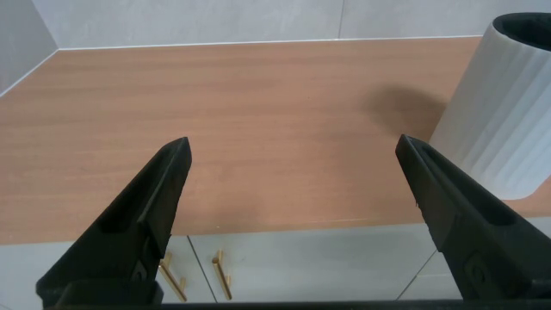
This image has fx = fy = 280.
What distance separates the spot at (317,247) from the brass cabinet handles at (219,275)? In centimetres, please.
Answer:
15.6 cm
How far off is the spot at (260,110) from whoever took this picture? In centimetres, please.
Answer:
53.4 cm
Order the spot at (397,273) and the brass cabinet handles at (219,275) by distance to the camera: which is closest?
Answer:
the brass cabinet handles at (219,275)
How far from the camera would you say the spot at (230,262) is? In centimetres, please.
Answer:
42.0 cm
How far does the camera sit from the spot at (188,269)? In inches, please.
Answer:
16.9 in
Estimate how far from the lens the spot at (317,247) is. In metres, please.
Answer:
0.410 m
